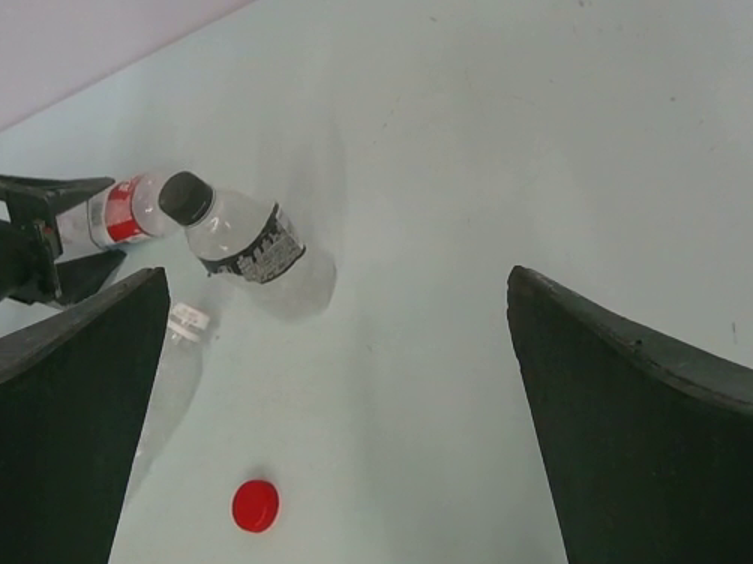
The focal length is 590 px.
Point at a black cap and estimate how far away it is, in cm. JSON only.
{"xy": [188, 194], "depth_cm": 35.0}
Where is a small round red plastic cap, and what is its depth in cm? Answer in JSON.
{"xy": [258, 498], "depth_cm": 39.0}
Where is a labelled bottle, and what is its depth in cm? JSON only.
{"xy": [245, 239], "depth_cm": 37.1}
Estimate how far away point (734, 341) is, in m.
0.312
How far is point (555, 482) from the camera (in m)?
0.117
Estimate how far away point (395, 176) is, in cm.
48.3
